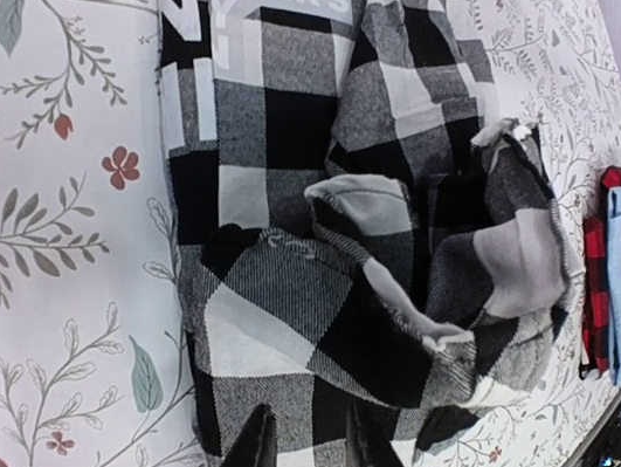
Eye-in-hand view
lens-to-pixel (421, 67) distance: 8.1 in
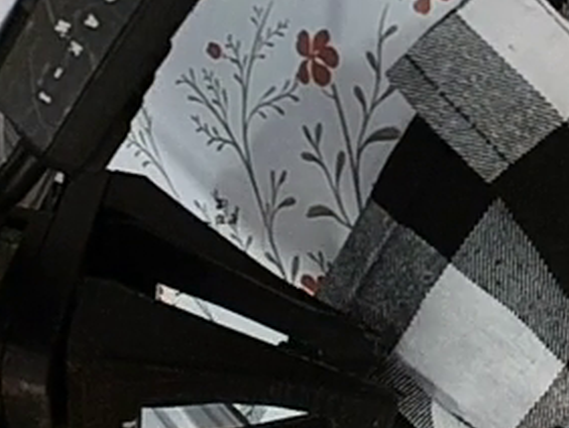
lens-to-pixel (463, 108) distance: 6.4 in
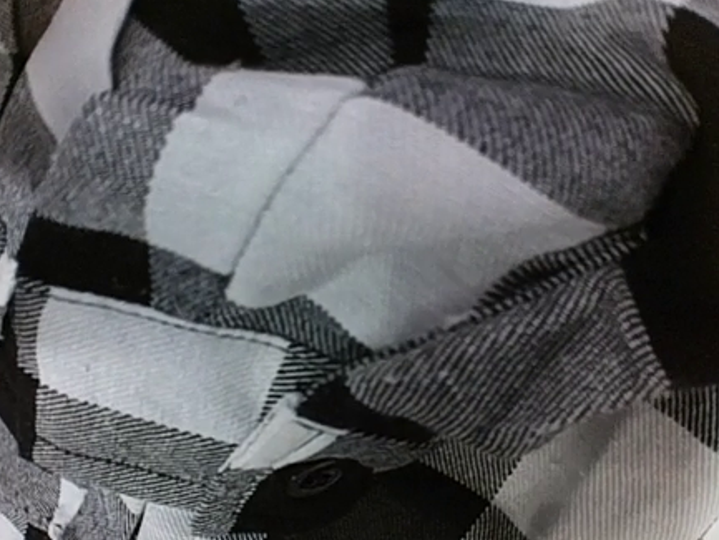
lens-to-pixel (520, 294) distance: 2.7 in
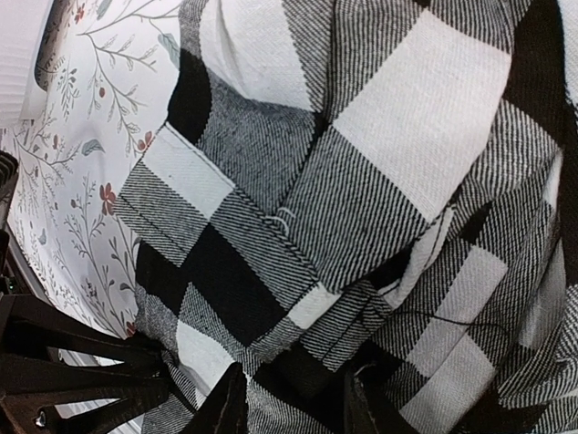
lens-to-pixel (219, 247) distance: 3.8 in
